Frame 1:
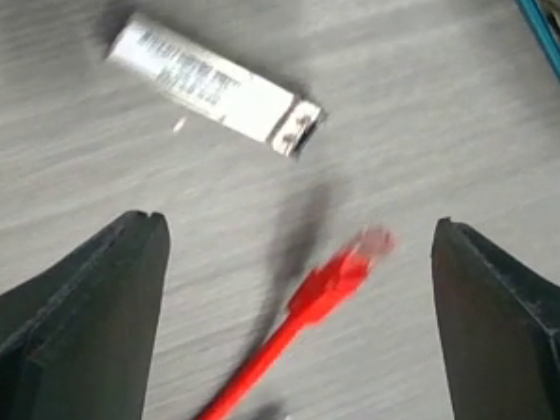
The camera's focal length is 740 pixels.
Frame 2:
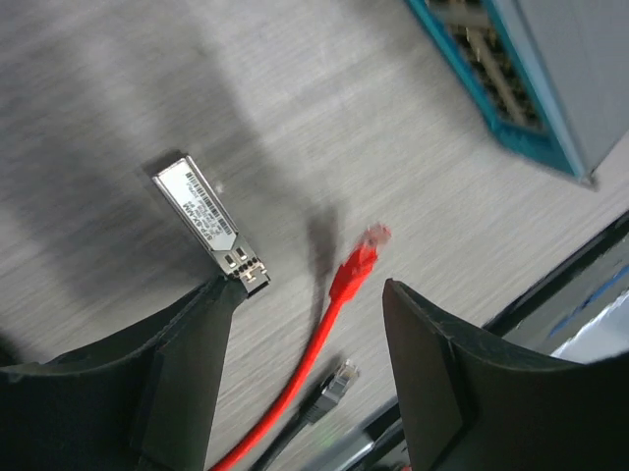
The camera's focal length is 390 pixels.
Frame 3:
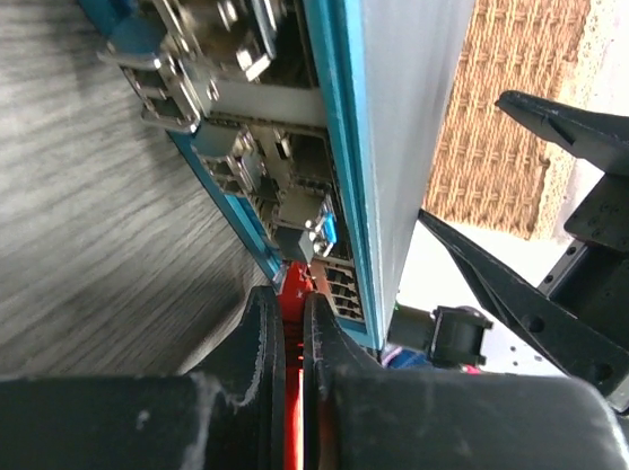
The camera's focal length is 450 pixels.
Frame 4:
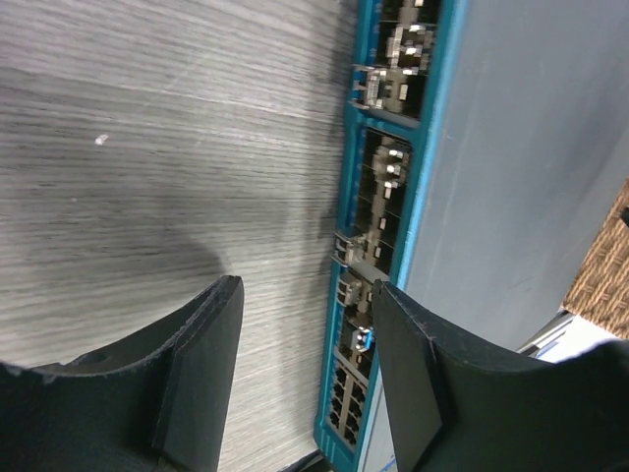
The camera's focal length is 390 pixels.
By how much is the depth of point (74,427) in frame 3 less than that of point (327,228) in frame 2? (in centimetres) 13.9
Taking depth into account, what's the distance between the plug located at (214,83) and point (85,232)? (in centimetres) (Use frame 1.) 5.7
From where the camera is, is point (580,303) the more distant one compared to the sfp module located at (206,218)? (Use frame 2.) Yes
